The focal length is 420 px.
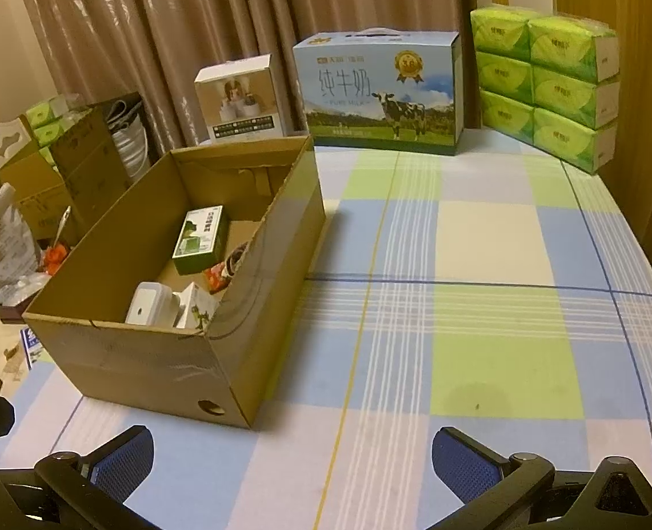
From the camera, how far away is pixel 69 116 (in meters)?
1.301

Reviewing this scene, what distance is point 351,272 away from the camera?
513 mm

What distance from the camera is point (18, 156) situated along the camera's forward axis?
1195 mm

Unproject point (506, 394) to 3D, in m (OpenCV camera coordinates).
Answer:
(0.167, 0.113, 0.354)

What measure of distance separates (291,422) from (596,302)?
36.4cm

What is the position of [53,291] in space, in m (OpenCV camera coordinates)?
(-0.275, 0.019, 0.371)

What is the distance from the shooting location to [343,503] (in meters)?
0.295

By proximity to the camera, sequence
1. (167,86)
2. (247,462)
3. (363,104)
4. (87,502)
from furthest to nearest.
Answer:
(167,86)
(363,104)
(247,462)
(87,502)

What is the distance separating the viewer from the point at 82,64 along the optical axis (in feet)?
5.322

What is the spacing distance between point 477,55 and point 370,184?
14.24 inches

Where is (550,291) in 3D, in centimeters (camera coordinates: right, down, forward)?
(25.9, 2.2, 44.6)

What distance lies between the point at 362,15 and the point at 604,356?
1.411 meters

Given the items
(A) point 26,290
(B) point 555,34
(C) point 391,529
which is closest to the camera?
(C) point 391,529

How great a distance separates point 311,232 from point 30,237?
40.87 inches

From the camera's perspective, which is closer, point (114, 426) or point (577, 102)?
point (114, 426)

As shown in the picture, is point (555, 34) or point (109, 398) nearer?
point (109, 398)

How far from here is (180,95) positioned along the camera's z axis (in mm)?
1644

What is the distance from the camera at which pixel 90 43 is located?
1.540 meters

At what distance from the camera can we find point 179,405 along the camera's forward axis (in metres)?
0.359

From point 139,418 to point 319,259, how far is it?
11.28 inches

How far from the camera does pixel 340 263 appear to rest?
528 mm

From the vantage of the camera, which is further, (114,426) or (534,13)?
(534,13)

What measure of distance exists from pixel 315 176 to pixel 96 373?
1.143ft
